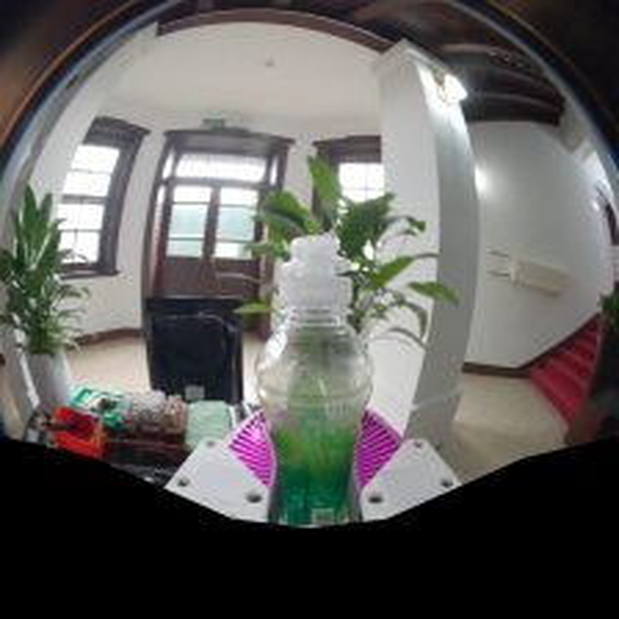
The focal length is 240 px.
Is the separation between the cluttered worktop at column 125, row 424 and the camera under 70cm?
yes
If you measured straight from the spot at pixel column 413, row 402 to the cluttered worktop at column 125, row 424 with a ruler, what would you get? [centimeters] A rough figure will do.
117cm
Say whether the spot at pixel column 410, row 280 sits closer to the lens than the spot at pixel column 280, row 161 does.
yes
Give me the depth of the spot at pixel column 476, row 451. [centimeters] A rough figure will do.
111cm
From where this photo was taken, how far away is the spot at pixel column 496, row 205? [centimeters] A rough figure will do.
223cm
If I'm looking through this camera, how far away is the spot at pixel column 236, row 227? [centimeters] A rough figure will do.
329cm
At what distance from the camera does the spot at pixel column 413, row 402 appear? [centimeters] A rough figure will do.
106cm
